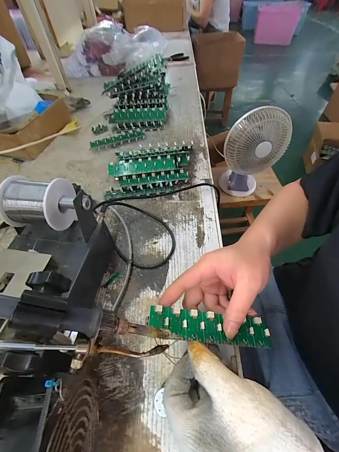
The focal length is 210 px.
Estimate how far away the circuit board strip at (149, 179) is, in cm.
43.7
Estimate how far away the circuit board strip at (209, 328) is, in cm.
22.9
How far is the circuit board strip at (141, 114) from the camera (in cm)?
57.1
